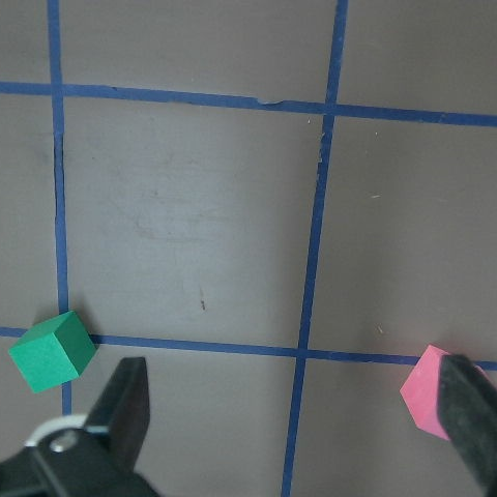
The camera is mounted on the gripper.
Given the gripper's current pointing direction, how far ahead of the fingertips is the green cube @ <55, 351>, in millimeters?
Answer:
253 mm
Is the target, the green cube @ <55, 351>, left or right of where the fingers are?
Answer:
left
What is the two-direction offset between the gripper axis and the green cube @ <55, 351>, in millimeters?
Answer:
left 199 mm, down 110 mm
